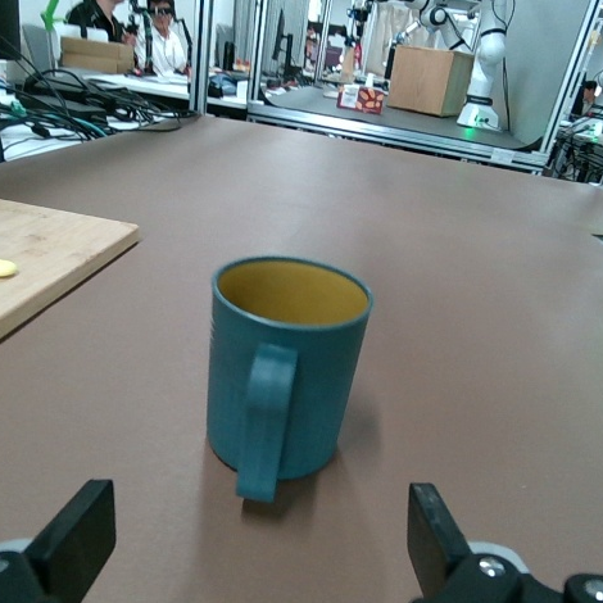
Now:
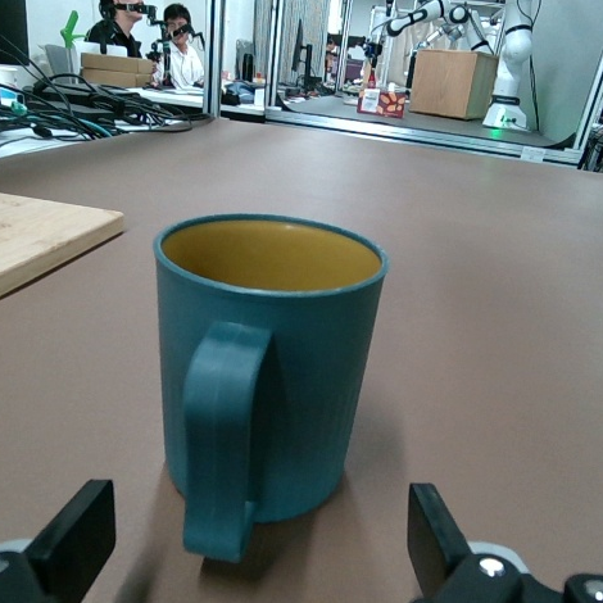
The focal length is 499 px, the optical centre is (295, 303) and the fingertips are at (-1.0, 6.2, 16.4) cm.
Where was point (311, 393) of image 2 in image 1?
[320, 392]
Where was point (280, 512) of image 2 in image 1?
[294, 473]
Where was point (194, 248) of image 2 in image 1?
[238, 285]
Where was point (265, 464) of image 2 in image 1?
[286, 440]
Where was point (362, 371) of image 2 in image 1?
[353, 375]
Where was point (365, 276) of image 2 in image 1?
[358, 311]
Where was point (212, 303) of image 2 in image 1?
[258, 332]
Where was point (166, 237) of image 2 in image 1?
[219, 278]
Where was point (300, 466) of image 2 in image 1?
[309, 442]
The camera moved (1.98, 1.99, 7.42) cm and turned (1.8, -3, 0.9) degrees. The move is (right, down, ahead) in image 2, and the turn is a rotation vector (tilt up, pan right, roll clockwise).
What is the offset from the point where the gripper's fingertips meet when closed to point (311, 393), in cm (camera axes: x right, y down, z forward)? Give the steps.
Same point in image 1: (320, 392)
Lens distortion: small
Without the rotation = (320, 392) rotated by (-1.8, 3, -0.9) degrees = (348, 408)
Shift in x = 348 − 311 = 37 px
Pixels from centre = 348 − 295 = 53 px
Depth = (focal length × move right − pixels from centre × move ahead) ÷ shift = (499 × 1.98 − 53 × 7.42) ÷ 37 = (988.02 − 393.26) ÷ 37 = 594.76 ÷ 37 = 16.1 cm
Right of the camera = (x − centre x) × depth ÷ focal length = (311 − 295) × 16.1 ÷ 499 = 0.5 cm
Down from the camera = (y − centre y) × depth ÷ focal length = (393 − 303) × 16.1 ÷ 499 = 2.9 cm
From the fingertips = (right, down, depth) − fingertips = (0.5, 2.9, 16.1) − (-1.0, 6.2, 16.4) = (1.5, -3.3, -0.3) cm
If I closed now, would that point be between the fingertips? no
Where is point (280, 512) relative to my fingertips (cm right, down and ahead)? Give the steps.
Same point in image 1: (294, 473)
Lens distortion: small
Without the rotation = (294, 473) rotated by (-1.8, 3, -0.9) degrees = (323, 491)
Shift in x = 323 − 280 = 43 px
Pixels from centre = 323 − 295 = 28 px
Depth = (focal length × move right − pixels from centre × move ahead) ÷ shift = (499 × 1.98 − 28 × 7.42) ÷ 43 = (988.02 − 207.76) ÷ 43 = 780.26 ÷ 43 = 18.1 cm
Right of the camera = (x − centre x) × depth ÷ focal length = (280 − 295) × 18.1 ÷ 499 = -0.5 cm
Down from the camera = (y − centre y) × depth ÷ focal length = (512 − 303) × 18.1 ÷ 499 = 7.6 cm
From the fingertips = (right, down, depth) − fingertips = (-0.5, 7.6, 18.1) − (-1.0, 6.2, 16.4) = (0.5, 1.4, 1.7) cm
If I closed now, would that point be between the fingertips? no
